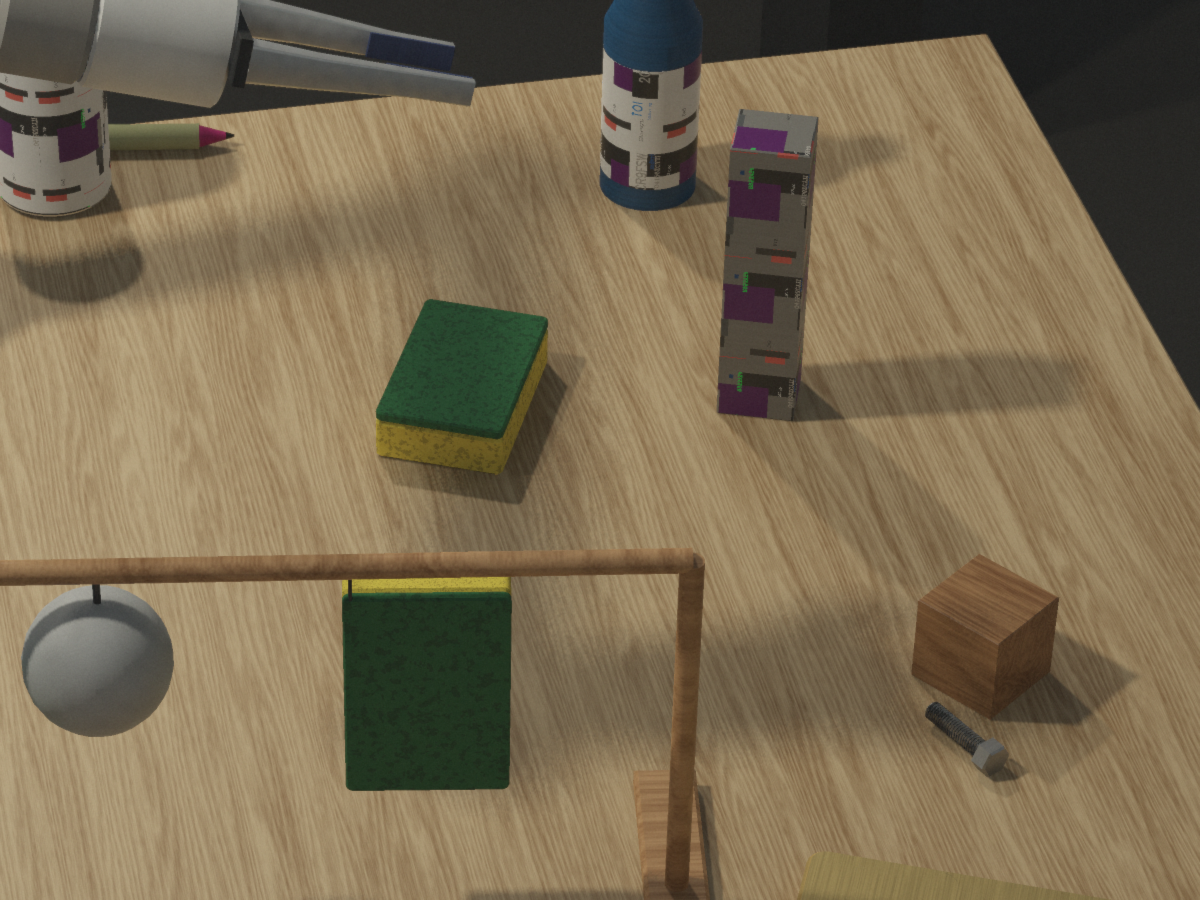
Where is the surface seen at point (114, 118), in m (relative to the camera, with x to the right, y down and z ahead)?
(-0.471, -0.322, 3.886)

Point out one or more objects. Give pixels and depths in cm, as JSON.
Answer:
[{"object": "bolt", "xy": [974, 744], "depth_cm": 195.0}, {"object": "box", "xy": [766, 263], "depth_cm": 210.6}]

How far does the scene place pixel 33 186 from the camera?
7.496 feet

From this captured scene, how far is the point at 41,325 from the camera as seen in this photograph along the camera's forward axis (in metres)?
2.221

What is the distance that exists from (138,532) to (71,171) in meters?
0.291

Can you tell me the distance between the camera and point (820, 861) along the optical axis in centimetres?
188.2

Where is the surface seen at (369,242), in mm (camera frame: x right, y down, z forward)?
(-132, -119, 2291)

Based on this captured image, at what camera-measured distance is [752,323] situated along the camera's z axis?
2131mm

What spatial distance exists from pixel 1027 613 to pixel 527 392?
13.10 inches

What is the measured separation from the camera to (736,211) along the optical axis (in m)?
2.089

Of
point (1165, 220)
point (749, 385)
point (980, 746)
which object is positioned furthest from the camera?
point (1165, 220)

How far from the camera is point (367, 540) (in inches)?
81.89

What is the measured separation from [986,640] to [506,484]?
0.981 feet

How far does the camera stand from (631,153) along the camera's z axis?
2.300 metres

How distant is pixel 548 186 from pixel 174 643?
0.452 metres

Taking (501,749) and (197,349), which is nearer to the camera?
(501,749)

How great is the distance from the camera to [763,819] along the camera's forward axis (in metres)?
1.921

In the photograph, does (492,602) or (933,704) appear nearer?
(492,602)
